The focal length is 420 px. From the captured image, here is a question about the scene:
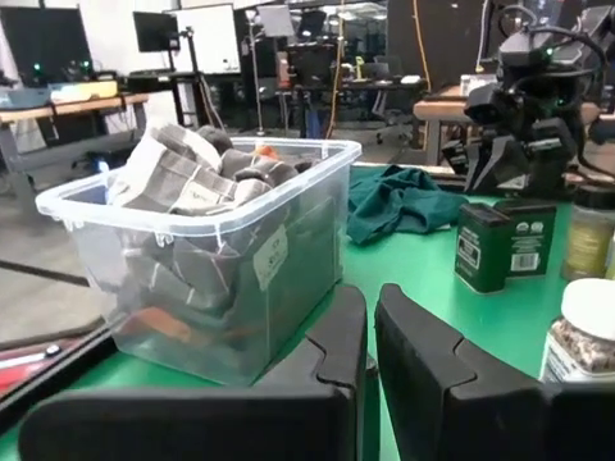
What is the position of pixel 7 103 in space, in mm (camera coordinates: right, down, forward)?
(-2103, -894, 3007)

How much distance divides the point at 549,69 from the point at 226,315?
1.613 feet

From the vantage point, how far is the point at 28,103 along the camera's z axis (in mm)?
2996

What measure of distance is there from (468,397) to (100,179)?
38.3cm

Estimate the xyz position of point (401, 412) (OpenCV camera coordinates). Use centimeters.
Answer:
(1.8, 3.5, 7.8)

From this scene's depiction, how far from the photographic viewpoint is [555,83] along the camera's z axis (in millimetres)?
511

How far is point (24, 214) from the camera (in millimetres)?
3623

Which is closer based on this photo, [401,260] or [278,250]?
[278,250]

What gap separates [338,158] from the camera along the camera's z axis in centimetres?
38.7

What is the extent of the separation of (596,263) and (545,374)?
22.4 centimetres

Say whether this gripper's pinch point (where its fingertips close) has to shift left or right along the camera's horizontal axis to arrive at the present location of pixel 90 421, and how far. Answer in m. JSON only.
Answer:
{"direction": "left", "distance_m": 0.035}

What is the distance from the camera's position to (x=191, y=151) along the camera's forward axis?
390 mm

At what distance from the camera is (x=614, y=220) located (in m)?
0.40

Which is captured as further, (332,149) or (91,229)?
(332,149)

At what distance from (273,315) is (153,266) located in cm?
10.5

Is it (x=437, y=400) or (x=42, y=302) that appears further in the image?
(x=42, y=302)

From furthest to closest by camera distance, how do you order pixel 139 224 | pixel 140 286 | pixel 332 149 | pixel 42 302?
pixel 42 302 > pixel 332 149 > pixel 140 286 > pixel 139 224

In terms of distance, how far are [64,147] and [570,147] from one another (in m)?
3.80

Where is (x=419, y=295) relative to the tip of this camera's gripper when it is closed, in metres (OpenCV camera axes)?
(0.101, 0.047, 0.316)

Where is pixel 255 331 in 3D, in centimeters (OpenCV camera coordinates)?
(-4.0, 7.9, 32.8)

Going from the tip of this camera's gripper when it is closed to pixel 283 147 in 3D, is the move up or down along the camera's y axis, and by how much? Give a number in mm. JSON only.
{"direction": "up", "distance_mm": 115}

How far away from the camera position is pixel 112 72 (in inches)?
168.40

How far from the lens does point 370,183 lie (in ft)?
2.14

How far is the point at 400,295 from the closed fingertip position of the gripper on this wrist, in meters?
0.02

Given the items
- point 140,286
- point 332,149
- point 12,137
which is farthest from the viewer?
point 12,137

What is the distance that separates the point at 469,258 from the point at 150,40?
13.135 ft

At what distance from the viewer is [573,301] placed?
8.78 inches
